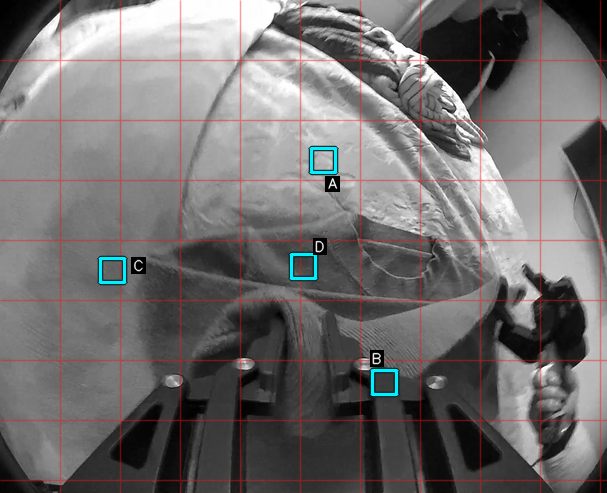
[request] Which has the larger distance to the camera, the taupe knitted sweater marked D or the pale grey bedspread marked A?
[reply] The pale grey bedspread
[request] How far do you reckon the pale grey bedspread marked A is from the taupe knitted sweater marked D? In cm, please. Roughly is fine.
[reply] 13 cm
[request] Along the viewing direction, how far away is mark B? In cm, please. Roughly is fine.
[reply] 7 cm
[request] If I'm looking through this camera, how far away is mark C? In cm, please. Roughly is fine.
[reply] 14 cm
